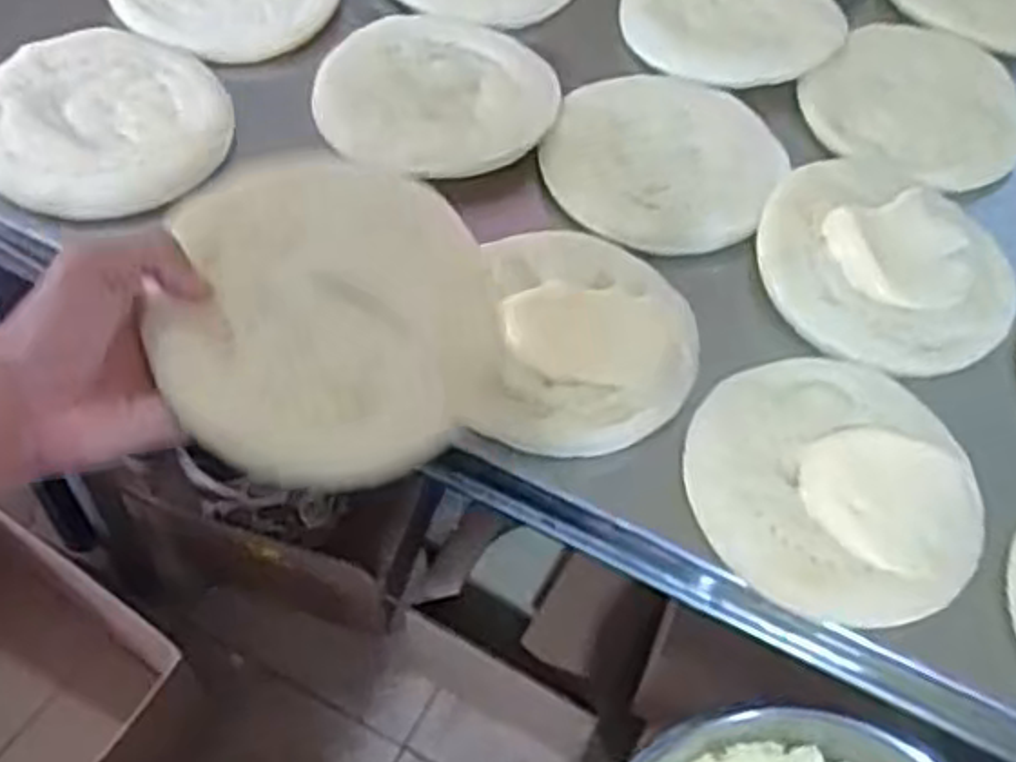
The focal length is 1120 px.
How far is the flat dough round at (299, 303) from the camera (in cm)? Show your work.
Edges: (142, 323), (499, 323)
True size ≈ 15.3 cm
Apparent size = 499 − 142 = 357 px
Distance from the camera = focal length × true size / apparent size = 1120 × 15.3 / 357 = 48.0 cm
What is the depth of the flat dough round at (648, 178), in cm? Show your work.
Edges: (538, 165), (790, 165)
True size ≈ 15.5 cm
Apparent size = 790 − 538 = 252 px
Distance from the camera = focal length × true size / apparent size = 1120 × 15.5 / 252 = 68.9 cm
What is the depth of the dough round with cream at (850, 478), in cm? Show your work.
Edges: (684, 493), (981, 493)
True size ≈ 14.8 cm
Apparent size = 981 − 684 = 297 px
Distance from the camera = focal length × true size / apparent size = 1120 × 14.8 / 297 = 55.8 cm
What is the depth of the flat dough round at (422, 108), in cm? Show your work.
Edges: (318, 67), (553, 125)
True size ≈ 15.1 cm
Apparent size = √((553 − 318)² + (125 − 67)²) = 242 px
Distance from the camera = focal length × true size / apparent size = 1120 × 15.1 / 242 = 69.9 cm
